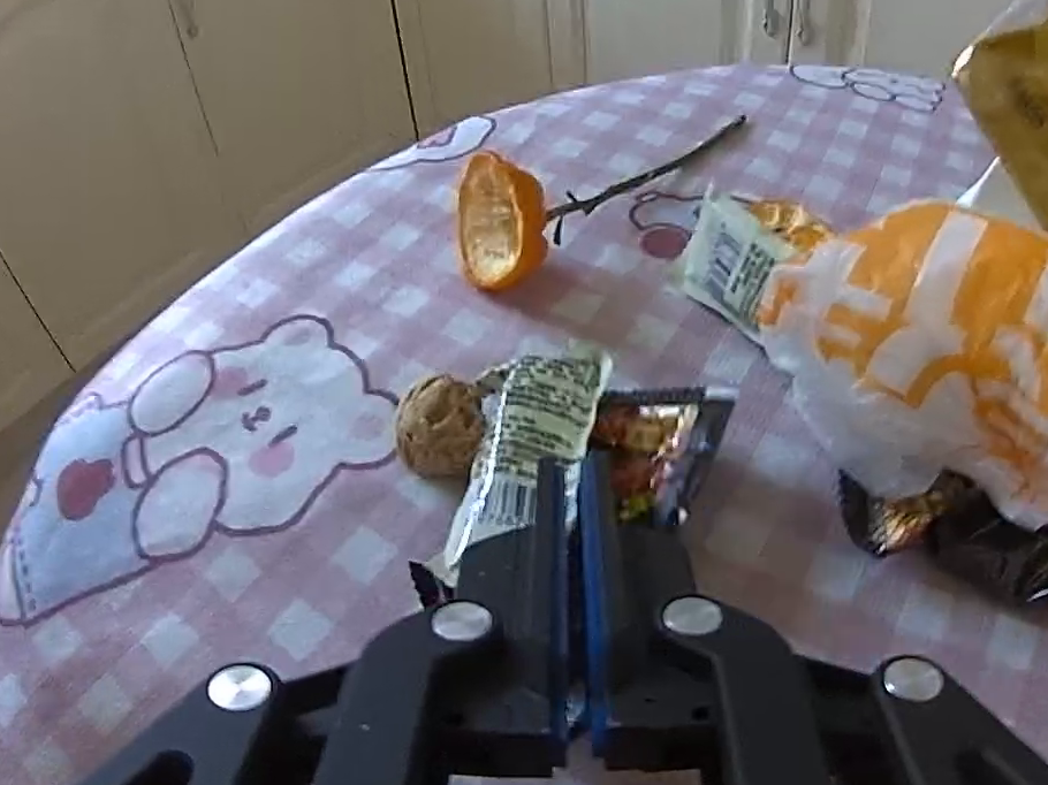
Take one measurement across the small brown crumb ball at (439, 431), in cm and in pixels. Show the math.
Actual size ≈ 2.5 cm
Opposite edges: (439, 374), (439, 477)
Size in pixels = 477 - 374 = 103 px
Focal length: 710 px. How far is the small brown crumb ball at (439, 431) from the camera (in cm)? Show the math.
Distance = focal length × actual size / size in pixels = 710 × 2.5 / 103 = 17.2 cm
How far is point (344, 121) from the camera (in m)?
1.307
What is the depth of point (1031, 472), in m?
0.113
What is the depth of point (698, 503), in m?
0.160
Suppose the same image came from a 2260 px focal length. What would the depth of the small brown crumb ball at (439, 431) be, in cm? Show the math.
Distance = focal length × actual size / size in pixels = 2260 × 2.5 / 103 = 54.9 cm
